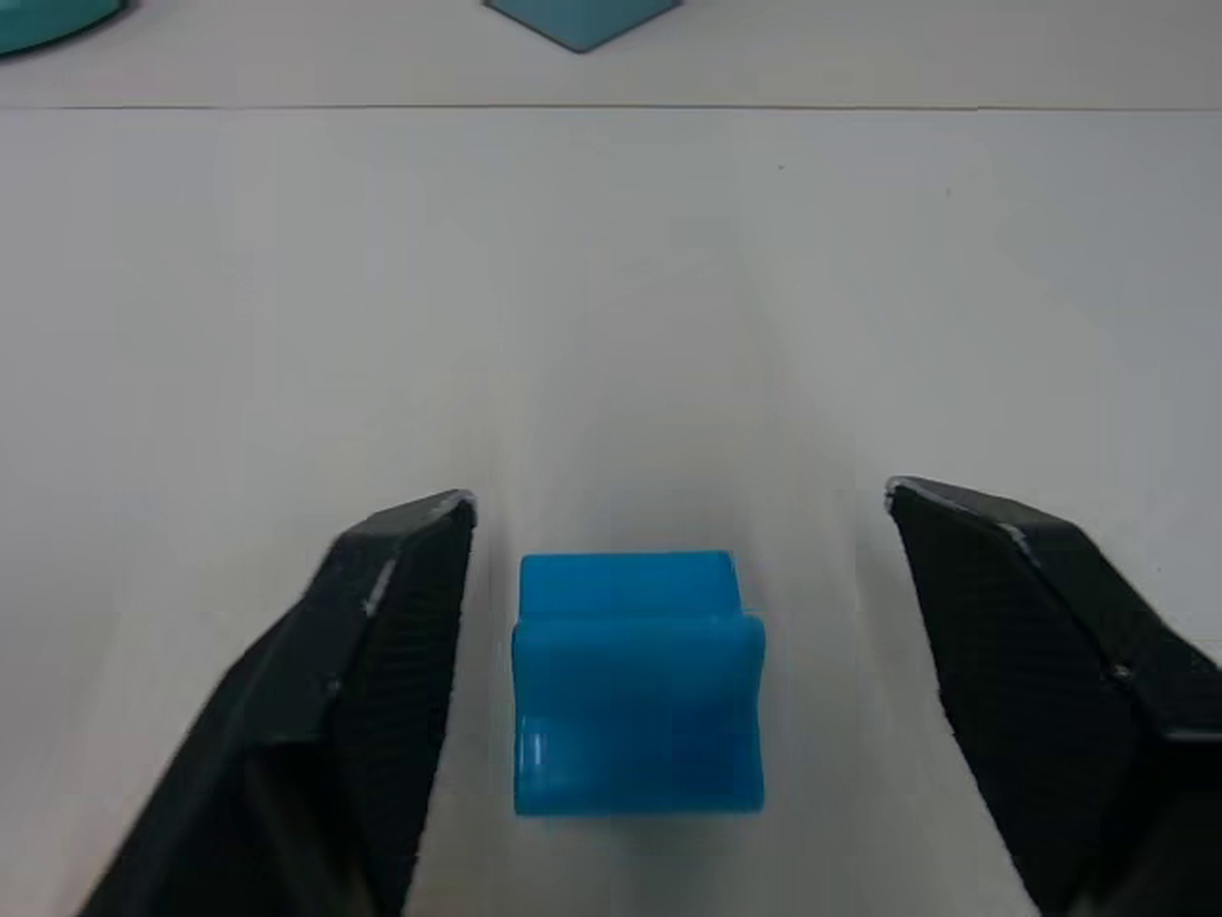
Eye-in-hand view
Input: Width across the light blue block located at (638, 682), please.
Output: About 29 mm.
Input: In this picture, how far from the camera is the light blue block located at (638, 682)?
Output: About 88 mm.
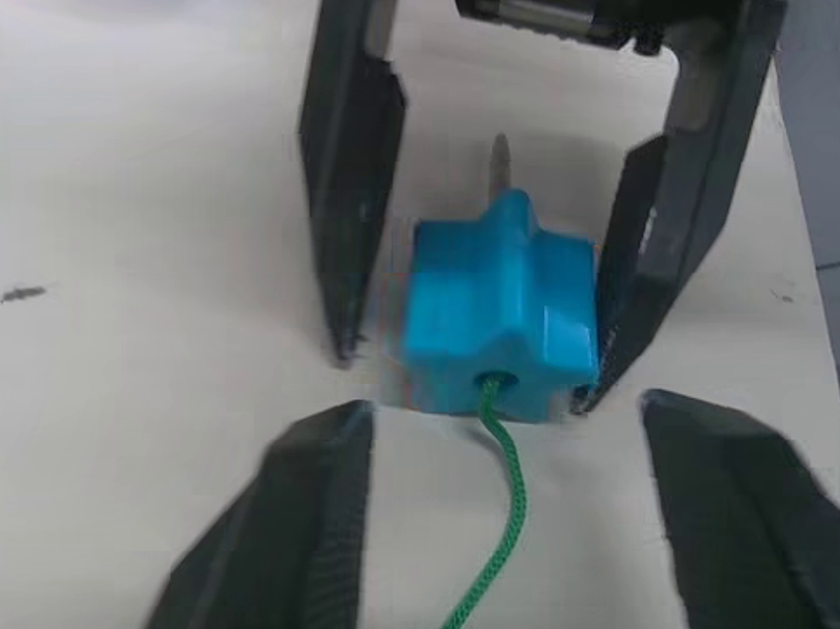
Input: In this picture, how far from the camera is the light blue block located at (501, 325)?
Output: About 107 mm.
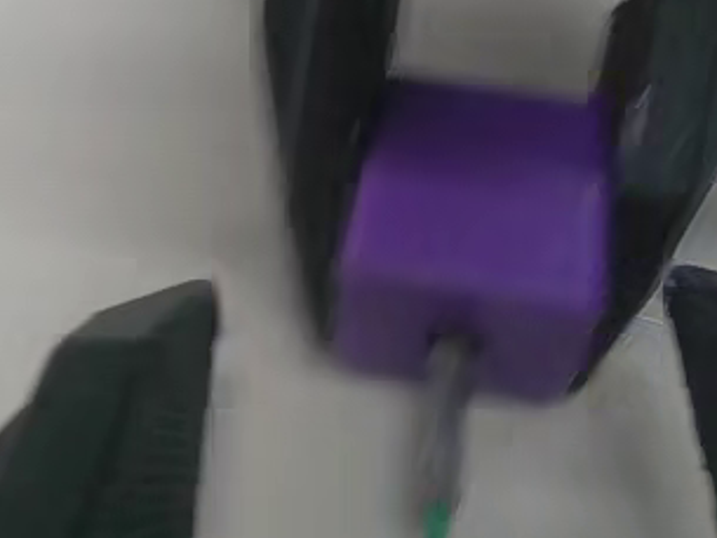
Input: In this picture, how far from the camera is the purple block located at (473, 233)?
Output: About 108 mm.
